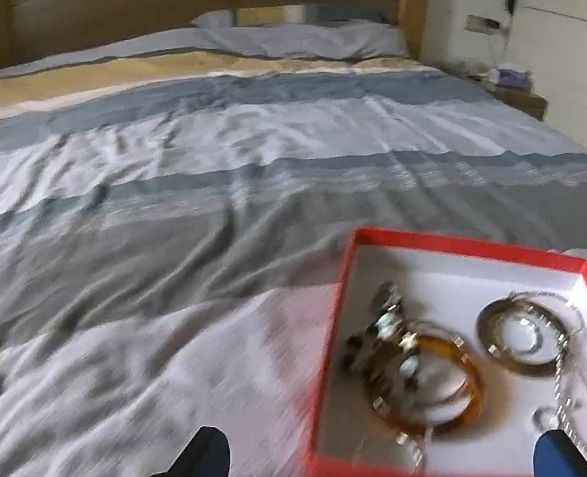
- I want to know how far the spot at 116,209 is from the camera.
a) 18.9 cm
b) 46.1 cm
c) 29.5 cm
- b) 46.1 cm
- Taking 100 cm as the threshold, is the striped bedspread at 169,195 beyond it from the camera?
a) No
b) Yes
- a) No
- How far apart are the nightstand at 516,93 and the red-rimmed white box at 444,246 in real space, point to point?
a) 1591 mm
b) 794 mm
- a) 1591 mm
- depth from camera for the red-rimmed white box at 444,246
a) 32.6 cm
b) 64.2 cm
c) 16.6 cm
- a) 32.6 cm
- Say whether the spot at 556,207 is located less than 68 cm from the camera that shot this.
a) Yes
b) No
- a) Yes
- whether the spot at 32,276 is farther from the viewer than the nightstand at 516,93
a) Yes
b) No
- b) No
